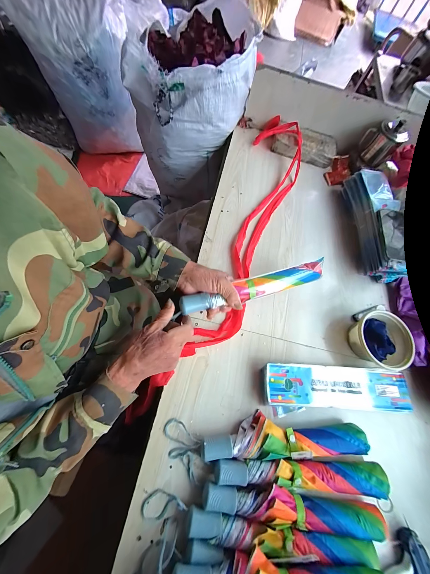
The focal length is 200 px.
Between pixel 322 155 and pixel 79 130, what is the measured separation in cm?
157.7

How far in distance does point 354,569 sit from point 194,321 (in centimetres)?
49.4

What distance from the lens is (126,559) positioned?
33.7cm

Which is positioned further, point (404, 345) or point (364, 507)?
point (404, 345)

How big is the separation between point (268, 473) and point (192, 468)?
0.143 meters

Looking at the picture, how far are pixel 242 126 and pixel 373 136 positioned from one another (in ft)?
1.426

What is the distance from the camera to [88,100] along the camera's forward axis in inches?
45.85

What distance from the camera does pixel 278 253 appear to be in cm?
56.5

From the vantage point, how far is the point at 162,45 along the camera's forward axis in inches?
28.09

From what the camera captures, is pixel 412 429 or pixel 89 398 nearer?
pixel 89 398

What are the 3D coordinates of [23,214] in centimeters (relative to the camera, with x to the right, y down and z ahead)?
(-17.1, -6.5, 17.8)

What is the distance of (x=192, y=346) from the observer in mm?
458

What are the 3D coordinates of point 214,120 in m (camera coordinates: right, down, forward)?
(-0.002, -0.553, 0.666)

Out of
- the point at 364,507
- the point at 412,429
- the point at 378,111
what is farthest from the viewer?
the point at 378,111

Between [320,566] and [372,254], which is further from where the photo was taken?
[372,254]

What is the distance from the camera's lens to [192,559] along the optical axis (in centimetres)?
31.6

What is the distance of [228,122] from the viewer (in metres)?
0.682

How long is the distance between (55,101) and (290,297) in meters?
1.826

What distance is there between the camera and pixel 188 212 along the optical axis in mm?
895

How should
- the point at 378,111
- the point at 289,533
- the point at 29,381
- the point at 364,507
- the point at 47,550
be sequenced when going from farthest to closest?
the point at 47,550 → the point at 378,111 → the point at 364,507 → the point at 289,533 → the point at 29,381

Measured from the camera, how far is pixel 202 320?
1.614ft

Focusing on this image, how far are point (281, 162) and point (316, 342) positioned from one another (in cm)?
61.4

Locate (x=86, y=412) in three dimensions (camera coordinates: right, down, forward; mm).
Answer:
(-195, 191, 304)
